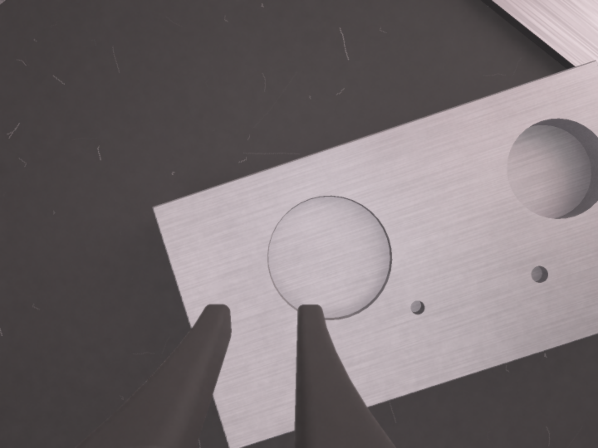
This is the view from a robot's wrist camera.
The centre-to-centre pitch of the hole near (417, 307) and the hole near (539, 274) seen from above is 4 centimeters.
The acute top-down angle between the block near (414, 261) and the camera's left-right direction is 18°.
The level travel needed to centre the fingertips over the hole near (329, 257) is 2 centimeters.
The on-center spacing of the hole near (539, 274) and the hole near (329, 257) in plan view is 7 centimeters.
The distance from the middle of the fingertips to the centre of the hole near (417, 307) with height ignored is 5 centimeters.
